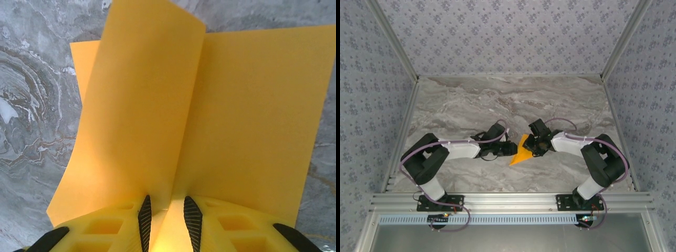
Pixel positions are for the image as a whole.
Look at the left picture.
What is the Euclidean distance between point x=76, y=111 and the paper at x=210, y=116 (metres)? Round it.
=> ~0.07m
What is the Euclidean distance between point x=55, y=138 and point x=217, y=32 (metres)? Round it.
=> ~0.11m
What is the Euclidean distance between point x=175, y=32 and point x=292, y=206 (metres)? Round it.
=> ~0.07m
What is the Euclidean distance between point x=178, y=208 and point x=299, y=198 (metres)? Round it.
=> ~0.05m
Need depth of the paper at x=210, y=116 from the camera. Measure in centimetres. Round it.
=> ~7cm
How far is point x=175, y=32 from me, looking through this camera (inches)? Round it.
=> ~3in
